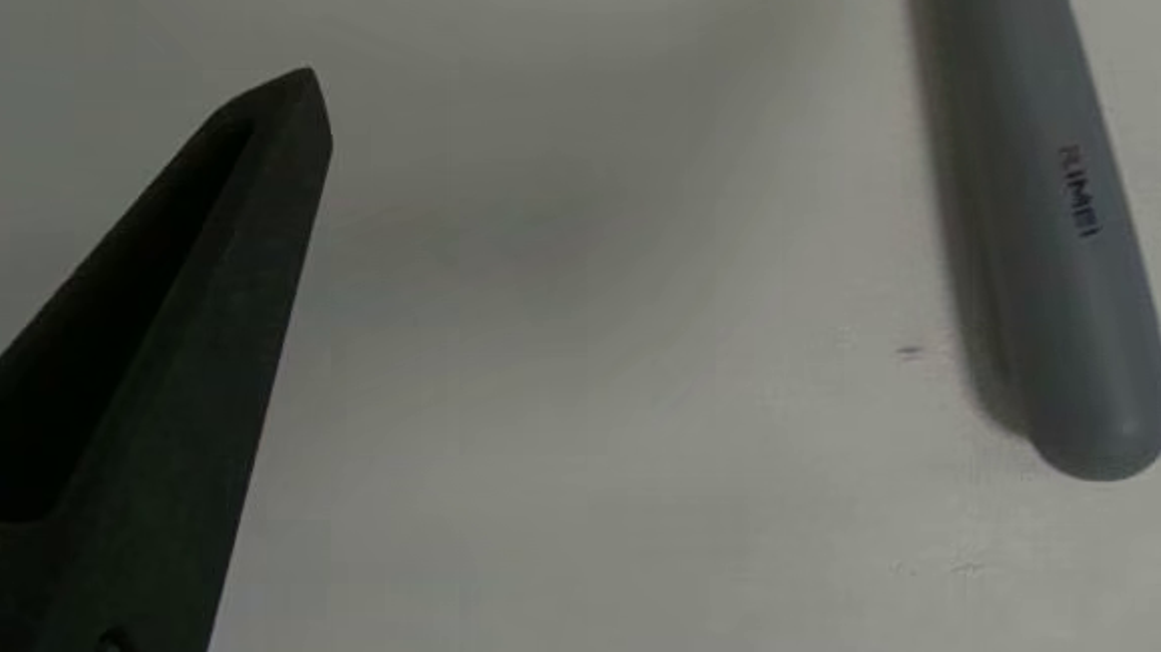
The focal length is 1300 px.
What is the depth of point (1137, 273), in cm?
19.0
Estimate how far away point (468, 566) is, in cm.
19.3
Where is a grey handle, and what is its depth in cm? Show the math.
Pixel: (1077, 317)
Edge pixels: (973, 224), (1121, 188)
Size in the image = √((1121 - 973)² + (224 - 188)²) = 152 px
Physical size ≈ 2.2 cm
Distance from the camera = focal length · physical size / size in the image = 1300 · 2.2 / 152 = 18.8 cm
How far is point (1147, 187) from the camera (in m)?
0.211
